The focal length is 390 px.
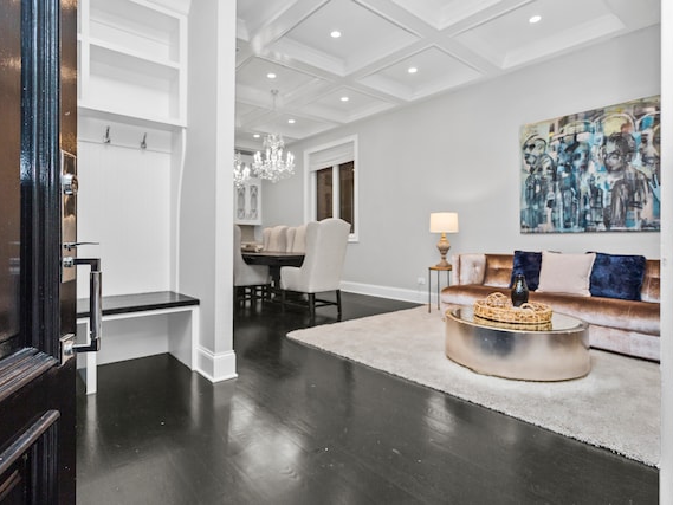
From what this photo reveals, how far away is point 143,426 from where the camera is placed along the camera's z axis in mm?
1893

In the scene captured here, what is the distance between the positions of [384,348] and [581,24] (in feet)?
12.1

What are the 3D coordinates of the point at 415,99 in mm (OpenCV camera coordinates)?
(1107, -2133, 5505)

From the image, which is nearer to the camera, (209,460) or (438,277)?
(209,460)

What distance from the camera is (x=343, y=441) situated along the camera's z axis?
1.76m

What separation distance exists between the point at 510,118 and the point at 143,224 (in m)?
4.11

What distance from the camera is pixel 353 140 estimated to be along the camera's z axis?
21.6 ft

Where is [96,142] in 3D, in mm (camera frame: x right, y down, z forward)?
(-1637, -750, 2683)

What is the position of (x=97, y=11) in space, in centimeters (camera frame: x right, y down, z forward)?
(-159, -161, 262)

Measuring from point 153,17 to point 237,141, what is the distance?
4840mm

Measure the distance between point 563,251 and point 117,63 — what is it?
4393 millimetres

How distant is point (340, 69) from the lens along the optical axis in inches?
188

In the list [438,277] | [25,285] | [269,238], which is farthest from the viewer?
[269,238]

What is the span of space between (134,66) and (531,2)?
3342 millimetres

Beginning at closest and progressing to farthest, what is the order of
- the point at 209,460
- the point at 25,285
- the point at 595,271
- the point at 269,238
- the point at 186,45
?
the point at 25,285 < the point at 209,460 < the point at 186,45 < the point at 595,271 < the point at 269,238

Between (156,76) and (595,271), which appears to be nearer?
(156,76)

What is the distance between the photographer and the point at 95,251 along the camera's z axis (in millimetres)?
2699

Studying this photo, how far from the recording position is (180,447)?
1704 millimetres

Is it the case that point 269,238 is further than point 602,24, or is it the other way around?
point 269,238

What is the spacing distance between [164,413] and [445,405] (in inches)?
58.2

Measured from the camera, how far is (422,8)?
3.59m

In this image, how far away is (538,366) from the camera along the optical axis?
7.87 ft

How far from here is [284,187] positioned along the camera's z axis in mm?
7959
